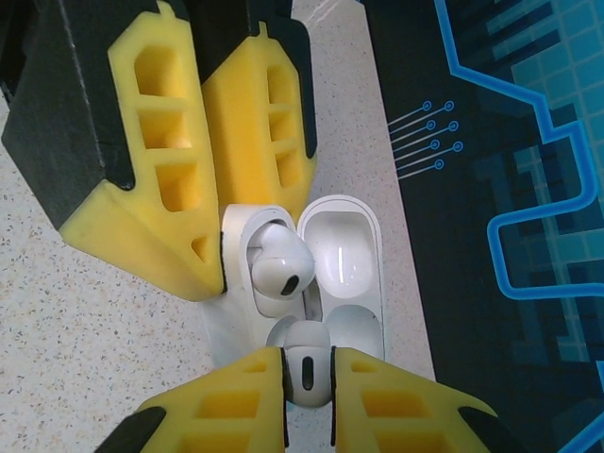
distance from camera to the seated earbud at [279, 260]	8.5 cm
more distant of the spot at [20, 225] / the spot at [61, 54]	the spot at [20, 225]
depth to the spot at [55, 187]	8.2 cm
